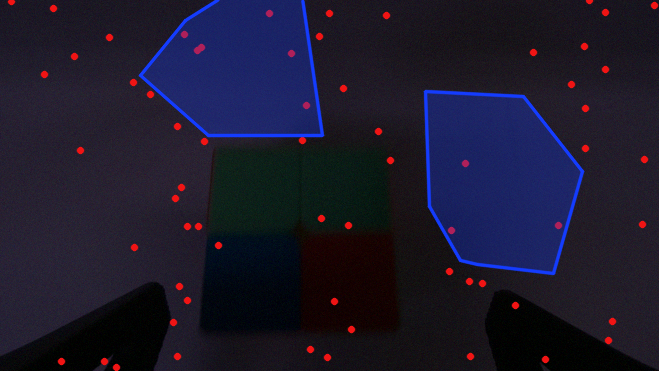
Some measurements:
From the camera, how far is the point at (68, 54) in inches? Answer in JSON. {"estimate_in": 7.1}
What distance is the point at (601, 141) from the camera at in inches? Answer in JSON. {"estimate_in": 7.3}
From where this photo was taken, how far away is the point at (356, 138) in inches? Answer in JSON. {"estimate_in": 7.0}
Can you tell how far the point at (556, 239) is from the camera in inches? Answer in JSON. {"estimate_in": 6.7}
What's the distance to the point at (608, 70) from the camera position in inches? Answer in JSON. {"estimate_in": 7.7}
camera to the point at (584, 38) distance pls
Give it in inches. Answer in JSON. {"estimate_in": 7.9}
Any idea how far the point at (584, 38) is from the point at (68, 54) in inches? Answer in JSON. {"estimate_in": 11.7}
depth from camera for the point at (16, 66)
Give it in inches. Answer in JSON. {"estimate_in": 7.0}
